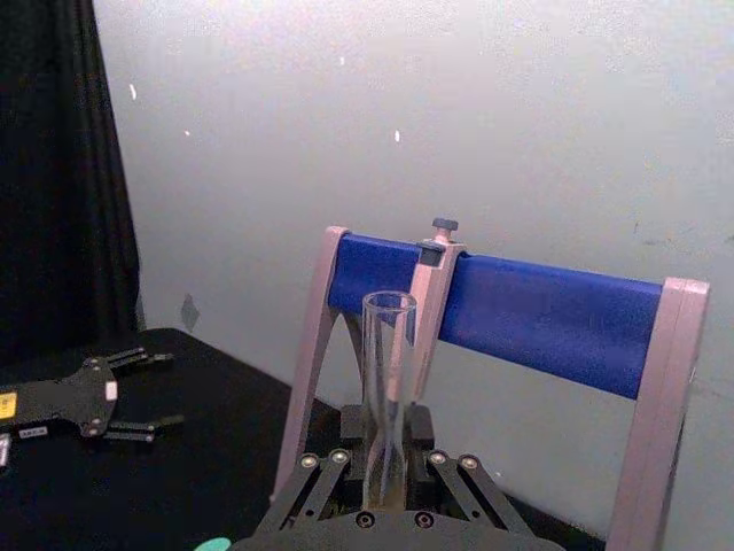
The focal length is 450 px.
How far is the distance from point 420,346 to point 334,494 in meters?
0.211

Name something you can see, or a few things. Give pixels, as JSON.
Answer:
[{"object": "open glass tube", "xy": [388, 379]}]

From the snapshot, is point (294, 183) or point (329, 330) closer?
point (329, 330)

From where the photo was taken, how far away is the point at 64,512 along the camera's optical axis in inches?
17.09

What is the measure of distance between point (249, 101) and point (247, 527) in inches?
20.94

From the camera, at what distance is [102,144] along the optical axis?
901 millimetres

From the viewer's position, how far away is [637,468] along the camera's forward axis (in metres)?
0.252

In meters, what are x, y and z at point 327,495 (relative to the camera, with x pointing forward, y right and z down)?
(0.120, -0.010, 0.059)

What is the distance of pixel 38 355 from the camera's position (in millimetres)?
898

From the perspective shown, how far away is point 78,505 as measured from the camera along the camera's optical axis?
1.452 ft

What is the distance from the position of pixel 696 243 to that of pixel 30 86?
3.431 feet

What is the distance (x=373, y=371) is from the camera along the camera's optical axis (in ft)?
0.455

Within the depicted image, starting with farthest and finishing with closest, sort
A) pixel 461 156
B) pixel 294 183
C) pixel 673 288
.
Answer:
pixel 294 183
pixel 461 156
pixel 673 288

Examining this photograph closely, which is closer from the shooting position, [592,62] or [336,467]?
[336,467]

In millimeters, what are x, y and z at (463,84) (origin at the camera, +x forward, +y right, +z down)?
(427, 95, -182)

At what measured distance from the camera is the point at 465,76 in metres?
0.425

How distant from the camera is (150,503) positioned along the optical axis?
17.64 inches

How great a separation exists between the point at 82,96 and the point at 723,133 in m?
1.006
